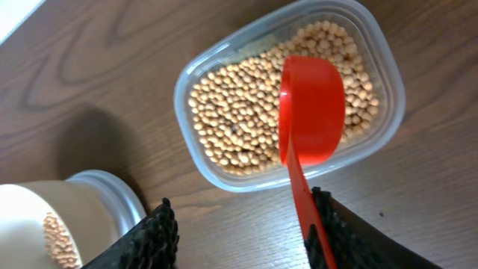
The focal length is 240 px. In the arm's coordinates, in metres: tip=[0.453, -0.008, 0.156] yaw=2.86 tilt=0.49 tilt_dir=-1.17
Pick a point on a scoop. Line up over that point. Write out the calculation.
Scoop: at (312, 100)
Going straight down, the gripper lands at: (278, 171)
Error right in the picture: about 0.026 m
Error up in the picture: about 0.051 m
Picture right, in the arm's axes = (cos(yaw), sin(yaw)) = (cos(2.86), sin(2.86)) = (-0.961, 0.278)
Picture up, in the arm's axes = (-sin(yaw), cos(yaw)) = (-0.278, -0.961)
Move = error right * picture right + error up * picture up = 0.026 * (-0.961, 0.278) + 0.051 * (-0.278, -0.961) = (-0.039, -0.042) m
New position = tip + move = (0.453, -0.008) + (-0.039, -0.042) = (0.414, -0.050) m
Length of the move = sqrt((-0.039)^2 + (-0.042)^2) = 0.057 m
Lined up before moving (within 0.02 m)? 0.057 >= 0.02, so no
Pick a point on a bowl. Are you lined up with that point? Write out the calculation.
Bowl: at (274, 28)
Going straight down, the gripper lands at: (278, 171)
Error right in the picture: about -0.004 m
Error up in the picture: about 0.109 m
Picture right, in the arm's axes = (cos(yaw), sin(yaw)) = (cos(2.86), sin(2.86)) = (-0.961, 0.278)
Picture up, in the arm's axes = (-sin(yaw), cos(yaw)) = (-0.278, -0.961)
Move = error right * picture right + error up * picture up = -0.004 * (-0.961, 0.278) + 0.109 * (-0.278, -0.961) = (-0.026, -0.106) m
New position = tip + move = (0.453, -0.008) + (-0.026, -0.106) = (0.427, -0.114) m
Length of the move = sqrt((-0.026)^2 + (-0.106)^2) = 0.109 m
Lined up (within 0.02 m)? 0.109 >= 0.02, so no
